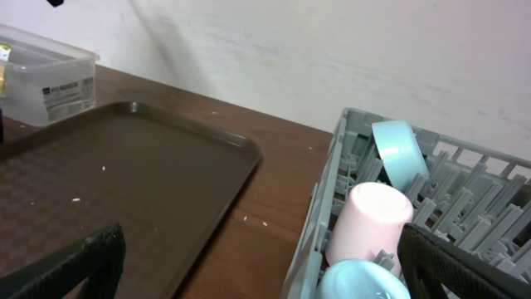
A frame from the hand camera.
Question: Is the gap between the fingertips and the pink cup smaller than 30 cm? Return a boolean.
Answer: True

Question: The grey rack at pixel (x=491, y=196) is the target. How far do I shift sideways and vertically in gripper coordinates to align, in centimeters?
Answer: 30.5 cm right, 13.6 cm down

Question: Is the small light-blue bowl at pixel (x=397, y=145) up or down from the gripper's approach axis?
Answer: Down

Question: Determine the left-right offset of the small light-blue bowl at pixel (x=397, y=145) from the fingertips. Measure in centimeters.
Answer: 18.3 cm right

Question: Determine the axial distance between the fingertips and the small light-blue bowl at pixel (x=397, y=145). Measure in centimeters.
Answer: 26.7 cm

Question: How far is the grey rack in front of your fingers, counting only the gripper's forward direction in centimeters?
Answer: 22.9 cm

